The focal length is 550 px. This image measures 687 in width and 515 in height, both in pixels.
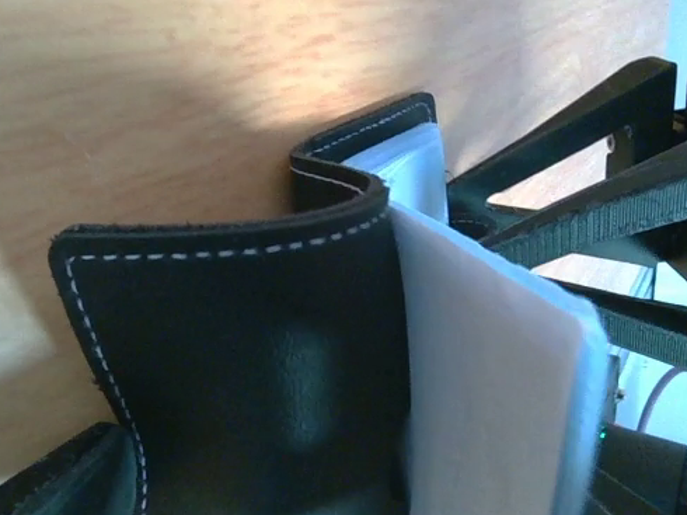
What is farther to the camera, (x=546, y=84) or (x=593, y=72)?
(x=593, y=72)

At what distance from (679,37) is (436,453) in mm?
565

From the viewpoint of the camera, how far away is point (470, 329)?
7.7 centimetres

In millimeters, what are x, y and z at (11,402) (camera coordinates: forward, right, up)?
(80, -51, -22)

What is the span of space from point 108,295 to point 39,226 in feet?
0.068

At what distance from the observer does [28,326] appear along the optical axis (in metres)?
0.081

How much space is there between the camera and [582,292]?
0.488ft

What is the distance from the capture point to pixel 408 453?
0.099 m

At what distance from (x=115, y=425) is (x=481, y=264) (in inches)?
2.47

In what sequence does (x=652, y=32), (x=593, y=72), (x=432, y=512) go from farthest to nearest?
(x=652, y=32)
(x=593, y=72)
(x=432, y=512)

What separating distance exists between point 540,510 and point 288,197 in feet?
0.266

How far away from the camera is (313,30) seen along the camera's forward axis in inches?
4.89

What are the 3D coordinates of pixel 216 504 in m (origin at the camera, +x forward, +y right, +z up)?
(0.083, -0.020, -0.038)

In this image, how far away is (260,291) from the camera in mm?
72

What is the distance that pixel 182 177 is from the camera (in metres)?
0.100

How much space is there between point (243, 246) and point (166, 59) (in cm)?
4.5

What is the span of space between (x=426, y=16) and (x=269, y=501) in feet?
0.461

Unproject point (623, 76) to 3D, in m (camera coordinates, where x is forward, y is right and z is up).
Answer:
(0.176, 0.087, 0.057)

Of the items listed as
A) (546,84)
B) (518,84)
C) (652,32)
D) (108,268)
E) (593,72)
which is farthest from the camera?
(652,32)

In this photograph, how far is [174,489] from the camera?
0.083m

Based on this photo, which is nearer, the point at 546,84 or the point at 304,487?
the point at 304,487

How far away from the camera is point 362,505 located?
9.4 centimetres
